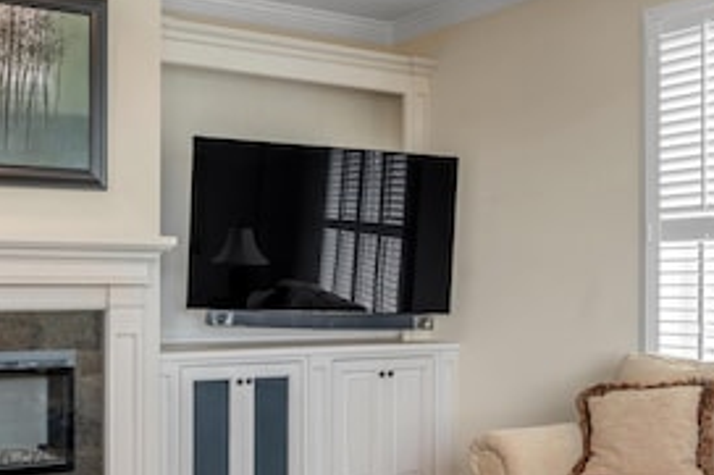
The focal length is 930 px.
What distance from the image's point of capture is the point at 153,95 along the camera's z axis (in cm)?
390

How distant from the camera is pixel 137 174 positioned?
3829mm

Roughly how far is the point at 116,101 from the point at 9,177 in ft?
1.94

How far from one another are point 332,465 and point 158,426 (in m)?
1.04

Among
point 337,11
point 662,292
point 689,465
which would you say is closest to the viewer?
point 689,465

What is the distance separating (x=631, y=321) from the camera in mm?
4234

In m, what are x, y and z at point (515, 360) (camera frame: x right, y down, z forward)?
(0.76, 0.61, 4.73)

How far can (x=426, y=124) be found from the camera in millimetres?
5271

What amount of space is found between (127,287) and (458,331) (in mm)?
1988

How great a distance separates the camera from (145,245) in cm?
372

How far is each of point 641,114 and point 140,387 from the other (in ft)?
8.00

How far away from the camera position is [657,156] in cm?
419

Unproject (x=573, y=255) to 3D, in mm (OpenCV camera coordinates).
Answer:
(972, 93, 4505)

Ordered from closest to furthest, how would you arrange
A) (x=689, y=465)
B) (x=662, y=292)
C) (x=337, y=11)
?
(x=689, y=465)
(x=662, y=292)
(x=337, y=11)

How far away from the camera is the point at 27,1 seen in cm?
352

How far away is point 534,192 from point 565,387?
0.94m

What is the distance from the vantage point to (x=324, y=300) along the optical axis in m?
4.50

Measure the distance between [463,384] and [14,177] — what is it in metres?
2.64

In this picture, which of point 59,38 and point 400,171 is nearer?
point 59,38

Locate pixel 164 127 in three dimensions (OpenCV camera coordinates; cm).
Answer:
(-97, -55, 459)

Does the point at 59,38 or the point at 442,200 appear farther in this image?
the point at 442,200

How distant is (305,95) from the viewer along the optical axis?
16.8ft
